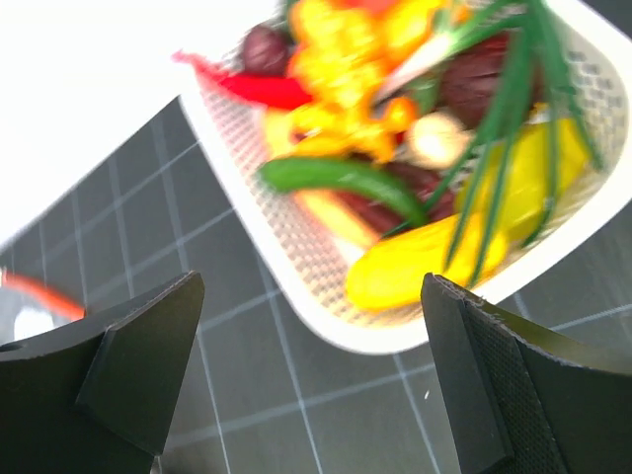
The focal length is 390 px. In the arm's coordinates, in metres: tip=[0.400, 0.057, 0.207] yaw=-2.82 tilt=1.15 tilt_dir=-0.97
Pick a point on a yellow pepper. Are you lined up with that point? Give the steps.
Yellow pepper: pixel (385, 280)
Going straight down, the gripper lands at: (407, 295)
Offset right in the image ≈ -0.014 m
Offset up in the image ≈ 0.010 m
Image right, in the arm's axes = (cos(yaw), sin(yaw)) = (cos(-2.82), sin(-2.82)) = (-0.949, -0.316)
Image up, in the arm's axes = (-sin(yaw), cos(yaw)) = (0.316, -0.949)
Move = offset right · image right + offset up · image up = -0.014 · (-0.949, -0.316) + 0.010 · (0.316, -0.949) = (0.016, -0.005) m
Goal = tip + move = (0.400, 0.057) + (0.016, -0.005) = (0.416, 0.052) m
Length of the move = √(0.016² + (-0.005)²) = 0.017 m
Lined up (within 0.02 m)? 0.017 < 0.02, so yes
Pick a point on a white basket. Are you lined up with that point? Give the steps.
White basket: pixel (303, 257)
Going straight down, the gripper lands at: (407, 295)
Offset right in the image ≈ -0.083 m
Offset up in the image ≈ 0.031 m
Image right, in the arm's axes = (cos(yaw), sin(yaw)) = (cos(-2.82), sin(-2.82)) = (-0.949, -0.316)
Image up, in the arm's axes = (-sin(yaw), cos(yaw)) = (0.316, -0.949)
Move = offset right · image right + offset up · image up = -0.083 · (-0.949, -0.316) + 0.031 · (0.316, -0.949) = (0.089, -0.003) m
Goal = tip + move = (0.400, 0.057) + (0.089, -0.003) = (0.489, 0.054) m
Length of the move = √(0.089² + (-0.003)²) = 0.089 m
Lined up (within 0.02 m)? 0.089 ≥ 0.02, so no
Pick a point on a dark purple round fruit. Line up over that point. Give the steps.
Dark purple round fruit: pixel (264, 54)
Going straight down, the gripper lands at: (407, 295)
Offset right in the image ≈ -0.128 m
Offset up in the image ≈ 0.223 m
Image right, in the arm's axes = (cos(yaw), sin(yaw)) = (cos(-2.82), sin(-2.82)) = (-0.949, -0.316)
Image up, in the arm's axes = (-sin(yaw), cos(yaw)) = (0.316, -0.949)
Move = offset right · image right + offset up · image up = -0.128 · (-0.949, -0.316) + 0.223 · (0.316, -0.949) = (0.192, -0.171) m
Goal = tip + move = (0.400, 0.057) + (0.192, -0.171) = (0.592, -0.114) m
Length of the move = √(0.192² + (-0.171)²) = 0.257 m
Lined up to begin with (within 0.02 m)? 0.257 ≥ 0.02, so no
